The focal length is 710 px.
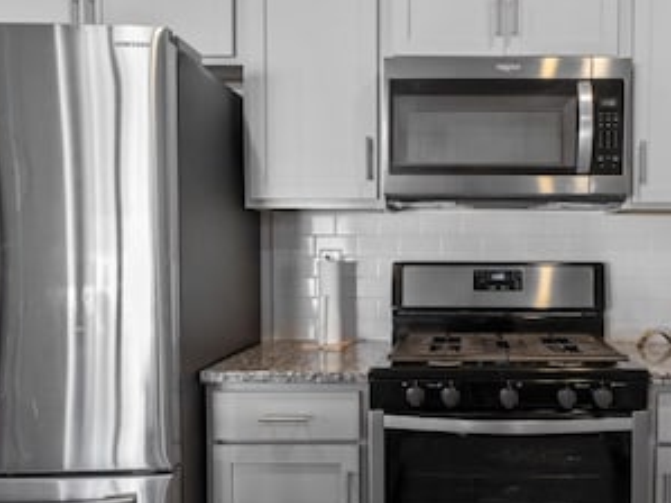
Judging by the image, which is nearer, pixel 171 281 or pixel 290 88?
pixel 171 281

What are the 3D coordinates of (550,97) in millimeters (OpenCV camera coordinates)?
(697, -498, 2240)

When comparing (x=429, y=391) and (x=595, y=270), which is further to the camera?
(x=595, y=270)

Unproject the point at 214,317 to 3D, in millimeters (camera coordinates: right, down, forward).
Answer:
(-359, 205, 2281)

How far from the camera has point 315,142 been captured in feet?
8.10

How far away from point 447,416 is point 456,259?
816 millimetres

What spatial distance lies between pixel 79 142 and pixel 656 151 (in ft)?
5.74

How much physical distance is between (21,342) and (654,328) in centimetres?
206

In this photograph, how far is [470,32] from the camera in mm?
2341

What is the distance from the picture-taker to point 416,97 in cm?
231

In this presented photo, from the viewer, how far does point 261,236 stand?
9.13 feet

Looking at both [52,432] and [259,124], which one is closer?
[52,432]

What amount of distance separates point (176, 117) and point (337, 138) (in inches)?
24.0

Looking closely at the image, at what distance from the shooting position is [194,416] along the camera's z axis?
2.13 m

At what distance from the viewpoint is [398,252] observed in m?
2.69

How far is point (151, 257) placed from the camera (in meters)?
1.99

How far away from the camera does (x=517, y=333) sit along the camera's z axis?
8.37ft

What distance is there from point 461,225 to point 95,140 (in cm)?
127

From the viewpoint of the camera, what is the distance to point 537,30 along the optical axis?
7.54 ft

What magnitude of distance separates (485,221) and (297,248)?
2.36ft

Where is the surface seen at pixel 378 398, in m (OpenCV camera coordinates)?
(0.13, 0.42, 2.03)
